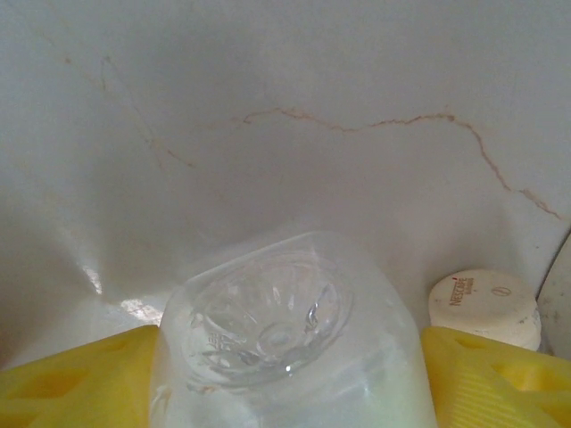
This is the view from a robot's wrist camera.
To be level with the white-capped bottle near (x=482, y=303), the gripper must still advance 1.6cm.
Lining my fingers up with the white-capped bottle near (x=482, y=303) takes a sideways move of 5.9cm to the right.
